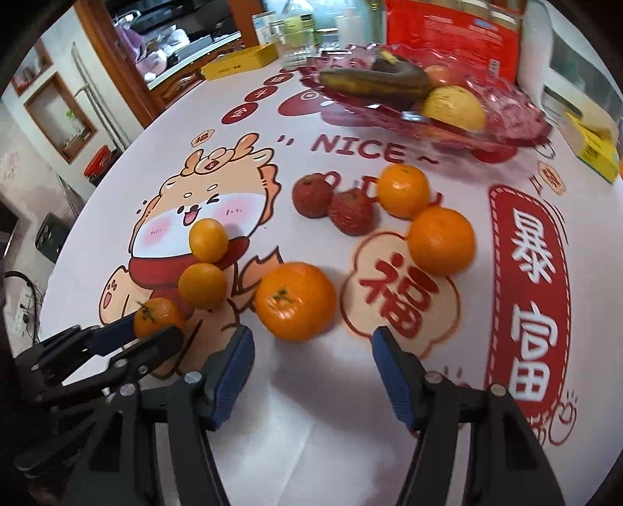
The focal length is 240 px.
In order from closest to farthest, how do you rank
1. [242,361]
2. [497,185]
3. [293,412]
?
1. [242,361]
2. [293,412]
3. [497,185]

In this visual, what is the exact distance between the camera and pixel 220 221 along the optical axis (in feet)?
0.641

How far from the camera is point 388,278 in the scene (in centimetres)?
15.0

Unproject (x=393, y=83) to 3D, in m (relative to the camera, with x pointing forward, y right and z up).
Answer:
(0.134, 0.062, 0.141)

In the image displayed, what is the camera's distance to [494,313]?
0.125 metres

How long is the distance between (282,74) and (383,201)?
393 millimetres

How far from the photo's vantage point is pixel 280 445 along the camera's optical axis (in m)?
0.115

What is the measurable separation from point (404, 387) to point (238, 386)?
0.066 metres

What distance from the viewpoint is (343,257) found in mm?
161

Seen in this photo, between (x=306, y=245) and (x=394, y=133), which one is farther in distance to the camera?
(x=394, y=133)

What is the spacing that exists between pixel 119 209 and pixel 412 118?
36.5 centimetres

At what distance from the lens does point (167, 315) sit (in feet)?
0.425

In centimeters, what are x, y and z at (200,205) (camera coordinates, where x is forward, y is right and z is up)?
(21.0, -11.0, 6.1)

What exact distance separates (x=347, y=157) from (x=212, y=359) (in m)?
0.199

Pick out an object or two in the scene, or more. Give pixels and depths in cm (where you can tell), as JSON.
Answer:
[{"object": "dark banana", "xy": [373, 81], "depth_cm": 13.2}, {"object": "large mandarin", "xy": [295, 299], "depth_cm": 11.6}, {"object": "pink glass fruit dish", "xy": [510, 124]}, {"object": "red package", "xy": [460, 35]}, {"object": "yellow tissue box", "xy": [595, 148]}]

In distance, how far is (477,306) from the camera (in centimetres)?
13.0

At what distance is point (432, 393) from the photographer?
6.3cm

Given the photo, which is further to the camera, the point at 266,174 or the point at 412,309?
the point at 266,174
